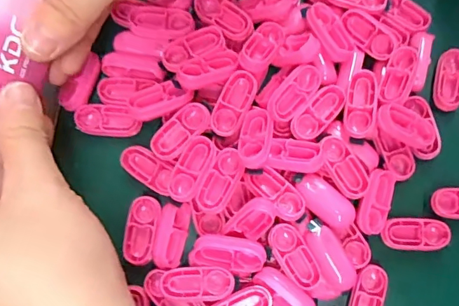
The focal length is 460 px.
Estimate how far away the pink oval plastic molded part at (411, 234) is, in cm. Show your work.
Edges: (380, 233), (451, 235)
True size ~ 3.6 cm
Size in pixels = sqrt((451 - 380)**2 + (235 - 233)**2) = 71 px
Depth = focal length * true size / size in pixels = 460 * 3.6 / 71 = 23.3 cm
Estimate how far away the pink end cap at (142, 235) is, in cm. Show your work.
Edges: (148, 196), (133, 265)
True size ~ 3.6 cm
Size in pixels = sqrt((148 - 133)**2 + (265 - 196)**2) = 71 px
Depth = focal length * true size / size in pixels = 460 * 3.6 / 71 = 23.3 cm
